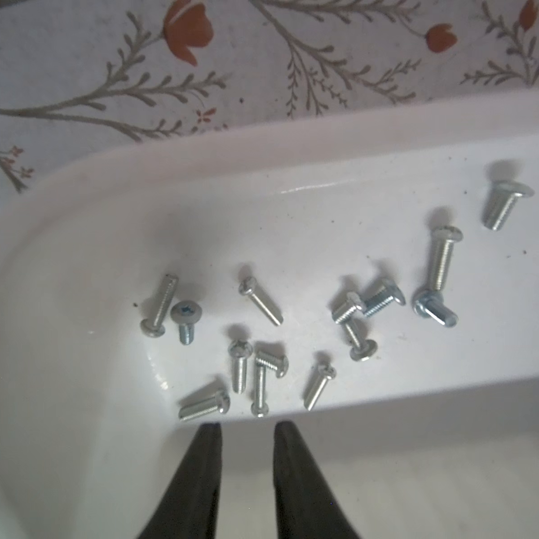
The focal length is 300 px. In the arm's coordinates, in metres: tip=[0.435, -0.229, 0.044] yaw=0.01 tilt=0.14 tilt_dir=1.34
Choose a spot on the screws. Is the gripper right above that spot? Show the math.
Screws: at (261, 301)
Going straight down, the gripper lands at: (252, 368)
Error right in the image: about 0.004 m
Error up in the image: about 0.029 m
Image right, in the arm's axes = (cos(yaw), sin(yaw)) = (cos(0.01), sin(0.01)) = (1.000, 0.010)
Image up, in the arm's axes = (-sin(yaw), cos(yaw)) = (-0.010, 1.000)
Move = error right * image right + error up * image up = 0.004 * (1.000, 0.010) + 0.029 * (-0.010, 1.000) = (0.004, 0.029) m
New position = tip + move = (0.435, -0.229) + (0.004, 0.029) = (0.439, -0.200) m
Length of the move = sqrt(0.004^2 + 0.029^2) = 0.029 m
Lined up (within 0.02 m)? 0.029 >= 0.02, so no
